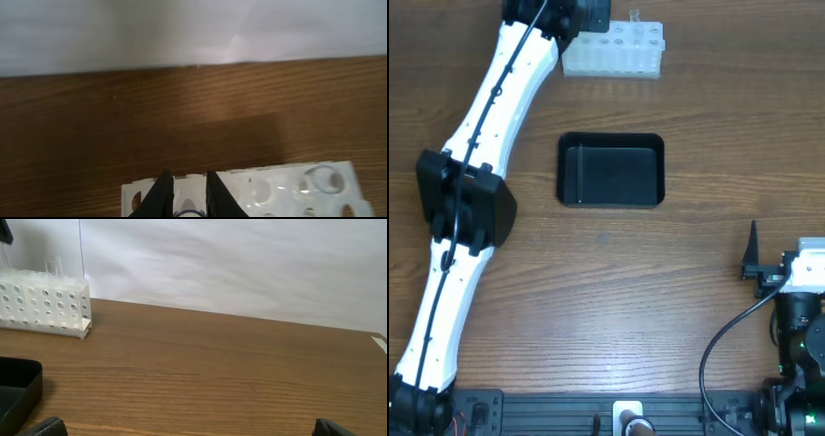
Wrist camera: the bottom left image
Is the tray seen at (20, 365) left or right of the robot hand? The tray seen at (20, 365)? left.
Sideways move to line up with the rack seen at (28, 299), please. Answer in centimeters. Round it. Best guess: 27 cm to the left.
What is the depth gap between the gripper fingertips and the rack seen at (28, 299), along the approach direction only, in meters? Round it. 0.33 m forward.
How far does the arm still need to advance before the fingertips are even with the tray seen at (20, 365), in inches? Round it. Looks like 8 in.
